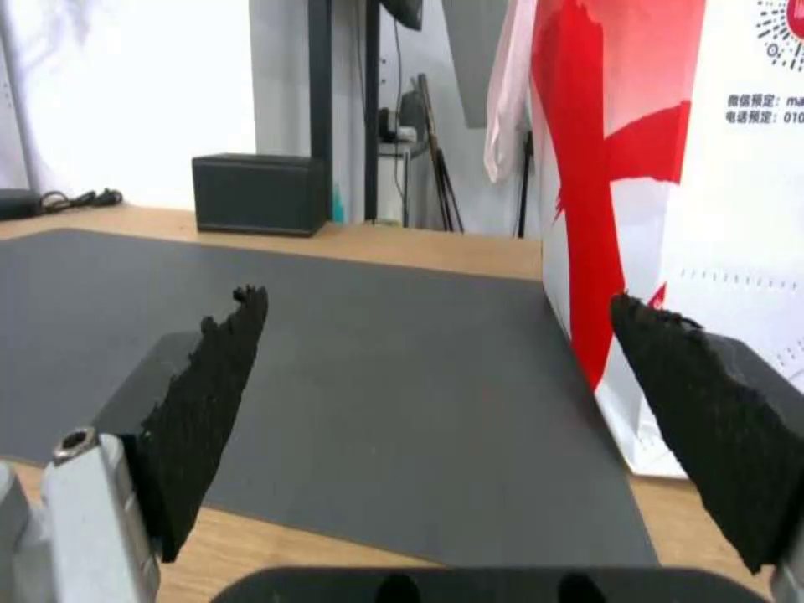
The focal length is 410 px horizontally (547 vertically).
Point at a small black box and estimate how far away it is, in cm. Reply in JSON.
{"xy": [247, 193], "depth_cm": 67.6}
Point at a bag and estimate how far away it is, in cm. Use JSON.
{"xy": [668, 103], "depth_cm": 20.6}
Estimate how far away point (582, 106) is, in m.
0.253
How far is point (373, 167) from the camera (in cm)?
146.6
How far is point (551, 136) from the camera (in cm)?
29.2
